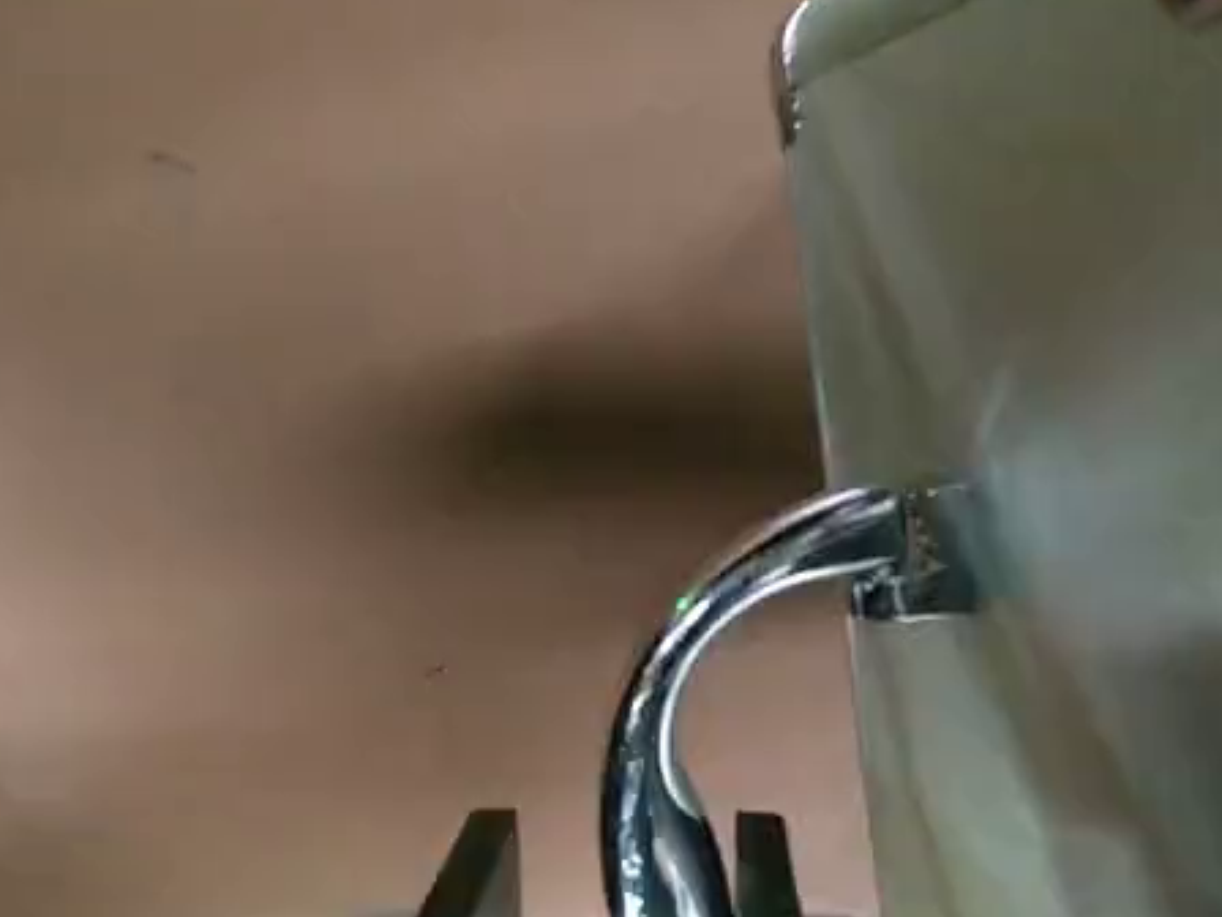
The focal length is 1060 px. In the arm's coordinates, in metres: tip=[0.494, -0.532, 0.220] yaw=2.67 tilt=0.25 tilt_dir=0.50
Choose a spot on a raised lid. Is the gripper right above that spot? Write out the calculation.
Raised lid: pixel (1168, 399)
Going straight down, the gripper lands at: (625, 868)
Gap right in the picture: about 0.062 m
Gap up in the picture: about 0.075 m
Picture right, in the arm's axes = (cos(yaw), sin(yaw)) = (cos(2.67), sin(2.67)) = (-0.891, 0.454)
Picture up, in the arm's axes = (-sin(yaw), cos(yaw)) = (-0.454, -0.891)
Move = gap right * picture right + gap up * picture up = 0.062 * (-0.891, 0.454) + 0.075 * (-0.454, -0.891) = (-0.089, -0.039) m
Target = tip + move = (0.494, -0.532) + (-0.089, -0.039) = (0.405, -0.571) m
Distance to move = sqrt((-0.089)^2 + (-0.039)^2) = 0.097 m
Lined up (within 0.02 m)? 0.097 >= 0.02, so no
